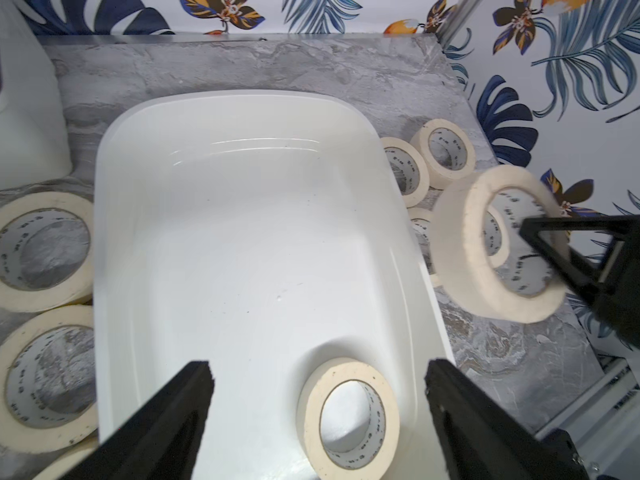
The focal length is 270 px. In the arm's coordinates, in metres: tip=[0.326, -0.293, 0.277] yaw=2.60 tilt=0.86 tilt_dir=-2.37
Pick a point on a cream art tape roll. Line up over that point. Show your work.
Cream art tape roll: at (1, 237)
Where the gripper would land: (257, 345)
Gap right in the image ≈ -0.262 m
Gap up in the image ≈ 0.096 m
Image right, in the arm's axes = (cos(yaw), sin(yaw)) = (cos(2.60), sin(2.60)) = (-0.857, 0.516)
Image up, in the arm's axes = (-sin(yaw), cos(yaw)) = (-0.516, -0.857)
Move = gap right × image right + gap up × image up = -0.262 × (-0.857, 0.516) + 0.096 × (-0.516, -0.857) = (0.175, -0.217) m
New position = tip + move = (0.326, -0.293) + (0.175, -0.217) = (0.501, -0.510) m
Distance to move = √(0.175² + (-0.217)²) = 0.279 m
Lined up to begin with (within 0.02 m)? 0.279 ≥ 0.02, so no
